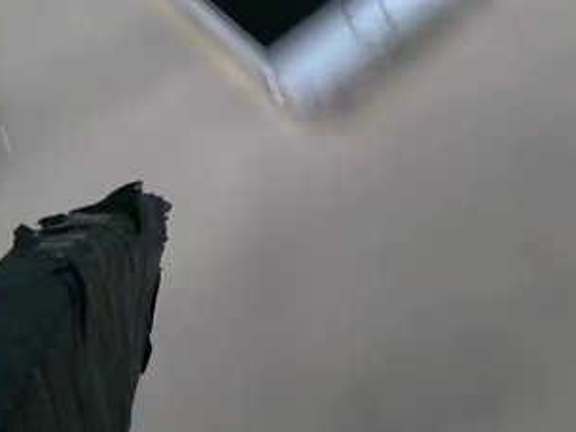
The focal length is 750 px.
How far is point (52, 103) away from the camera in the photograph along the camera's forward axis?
19.8 cm

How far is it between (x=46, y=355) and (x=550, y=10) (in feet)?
0.476

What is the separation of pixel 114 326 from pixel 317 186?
0.087 meters

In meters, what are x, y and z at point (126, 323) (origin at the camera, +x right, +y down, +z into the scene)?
(-0.018, 0.012, 0.087)

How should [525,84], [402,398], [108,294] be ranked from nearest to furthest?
1. [108,294]
2. [402,398]
3. [525,84]

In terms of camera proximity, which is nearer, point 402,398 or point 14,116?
point 402,398

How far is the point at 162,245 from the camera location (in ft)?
0.346

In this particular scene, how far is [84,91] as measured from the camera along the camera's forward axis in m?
0.197

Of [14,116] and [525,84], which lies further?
[14,116]

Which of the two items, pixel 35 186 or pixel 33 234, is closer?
pixel 33 234

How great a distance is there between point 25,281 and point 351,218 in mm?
93

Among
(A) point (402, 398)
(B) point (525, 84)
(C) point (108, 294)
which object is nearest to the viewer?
(C) point (108, 294)

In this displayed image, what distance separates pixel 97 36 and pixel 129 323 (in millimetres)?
136

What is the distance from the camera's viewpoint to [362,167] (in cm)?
16.4

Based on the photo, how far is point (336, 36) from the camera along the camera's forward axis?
0.183 m

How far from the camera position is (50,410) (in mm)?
66

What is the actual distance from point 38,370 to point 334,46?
0.134 meters

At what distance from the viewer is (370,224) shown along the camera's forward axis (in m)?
0.155

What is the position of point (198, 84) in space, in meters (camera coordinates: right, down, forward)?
(-0.022, -0.033, 0.188)

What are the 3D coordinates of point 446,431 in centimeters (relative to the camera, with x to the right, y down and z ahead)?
(2.5, 3.4, 11.9)

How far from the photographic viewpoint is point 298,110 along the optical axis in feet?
0.578

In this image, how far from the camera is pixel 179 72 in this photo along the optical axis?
0.191 m
